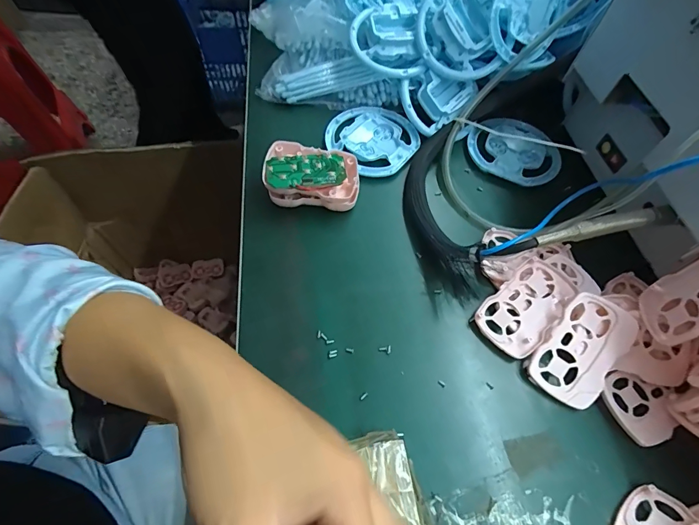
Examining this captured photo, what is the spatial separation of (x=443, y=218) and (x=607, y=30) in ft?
0.711

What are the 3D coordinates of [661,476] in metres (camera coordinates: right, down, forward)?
(0.228, 0.157, 0.275)

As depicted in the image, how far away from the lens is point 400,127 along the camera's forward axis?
17.45 inches

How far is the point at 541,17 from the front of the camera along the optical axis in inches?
15.78

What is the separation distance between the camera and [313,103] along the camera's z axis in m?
0.459

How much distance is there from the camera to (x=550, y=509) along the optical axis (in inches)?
10.55

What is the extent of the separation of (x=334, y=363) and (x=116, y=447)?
155 millimetres

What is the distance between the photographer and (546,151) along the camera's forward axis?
433 mm

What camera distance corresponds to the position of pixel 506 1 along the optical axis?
1.227 feet

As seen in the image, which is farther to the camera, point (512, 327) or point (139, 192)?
point (139, 192)

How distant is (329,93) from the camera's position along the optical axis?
18.25 inches

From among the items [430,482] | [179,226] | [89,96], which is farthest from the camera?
[89,96]

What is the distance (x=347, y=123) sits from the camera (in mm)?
443

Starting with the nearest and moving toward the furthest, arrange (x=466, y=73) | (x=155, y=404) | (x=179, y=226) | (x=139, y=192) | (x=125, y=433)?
(x=155, y=404), (x=125, y=433), (x=466, y=73), (x=139, y=192), (x=179, y=226)

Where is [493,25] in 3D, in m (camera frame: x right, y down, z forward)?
(0.145, -0.238, 0.378)

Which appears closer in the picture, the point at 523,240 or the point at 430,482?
the point at 430,482

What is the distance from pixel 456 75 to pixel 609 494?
41.3 cm

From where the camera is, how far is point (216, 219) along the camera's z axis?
964 millimetres

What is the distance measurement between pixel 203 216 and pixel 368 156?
0.653m

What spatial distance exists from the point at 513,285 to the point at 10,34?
1.317 m

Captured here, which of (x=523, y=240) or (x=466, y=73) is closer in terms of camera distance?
(x=523, y=240)

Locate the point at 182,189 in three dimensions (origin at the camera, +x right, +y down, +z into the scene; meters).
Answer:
(-0.376, -0.163, 0.844)

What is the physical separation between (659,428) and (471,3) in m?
0.425
